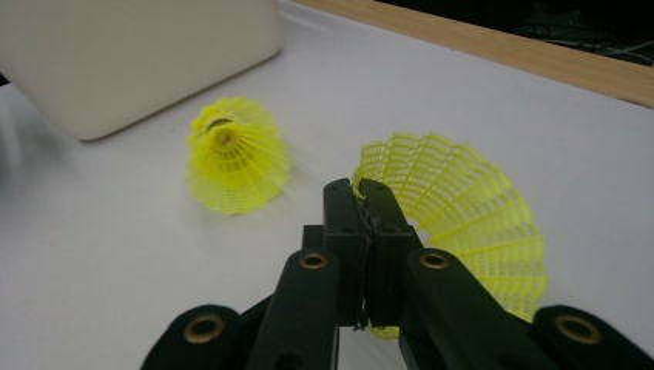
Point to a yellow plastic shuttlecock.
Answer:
(463, 208)

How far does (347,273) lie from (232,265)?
138mm

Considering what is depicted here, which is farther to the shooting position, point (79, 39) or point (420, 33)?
point (420, 33)

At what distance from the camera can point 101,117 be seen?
0.30 metres

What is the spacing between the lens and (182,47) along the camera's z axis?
306mm

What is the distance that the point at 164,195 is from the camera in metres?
0.25

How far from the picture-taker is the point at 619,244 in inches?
6.94

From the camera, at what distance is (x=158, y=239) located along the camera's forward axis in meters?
0.22

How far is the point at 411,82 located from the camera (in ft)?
1.01

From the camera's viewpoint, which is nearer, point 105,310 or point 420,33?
point 105,310

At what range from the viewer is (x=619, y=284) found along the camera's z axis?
16.3cm

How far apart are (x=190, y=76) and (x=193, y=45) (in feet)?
0.10

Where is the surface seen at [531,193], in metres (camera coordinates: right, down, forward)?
(0.127, 0.005, 0.206)

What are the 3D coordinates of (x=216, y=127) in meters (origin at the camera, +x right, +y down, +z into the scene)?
(-0.077, -0.041, 0.235)

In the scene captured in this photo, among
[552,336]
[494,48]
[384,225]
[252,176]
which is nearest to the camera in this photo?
[552,336]

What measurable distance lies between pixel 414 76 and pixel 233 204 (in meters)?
0.20

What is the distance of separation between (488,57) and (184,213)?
1.043ft

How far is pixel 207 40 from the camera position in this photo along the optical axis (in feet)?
1.04
